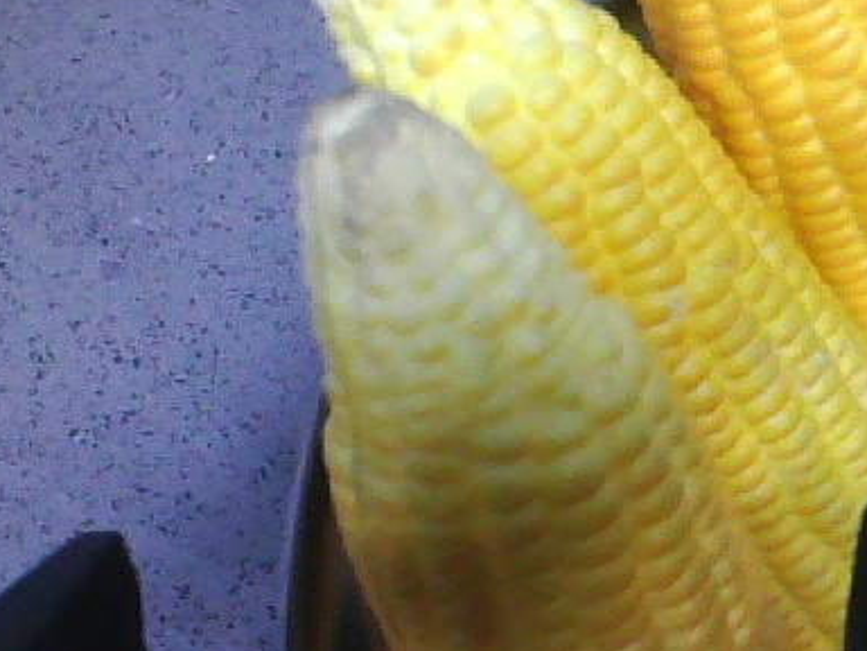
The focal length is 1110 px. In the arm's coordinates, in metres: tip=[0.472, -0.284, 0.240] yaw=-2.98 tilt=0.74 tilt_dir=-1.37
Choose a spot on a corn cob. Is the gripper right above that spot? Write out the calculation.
Corn cob: at (822, 7)
Going straight down, the gripper lands at: (490, 588)
Gap right in the image ~ 0.045 m
Gap up in the image ~ 0.075 m
Image right, in the arm's axes = (cos(yaw), sin(yaw)) = (cos(-2.98), sin(-2.98)) = (-0.987, -0.161)
Image up, in the arm's axes = (-sin(yaw), cos(yaw)) = (0.161, -0.987)
Move = gap right * image right + gap up * image up = 0.045 * (-0.987, -0.161) + 0.075 * (0.161, -0.987) = (-0.032, -0.081) m
Target = tip + move = (0.472, -0.284) + (-0.032, -0.081) = (0.440, -0.365) m
Distance to move = sqrt((-0.032)**2 + (-0.081)**2) = 0.087 m
Lined up (within 0.02 m)? 0.087 >= 0.02, so no
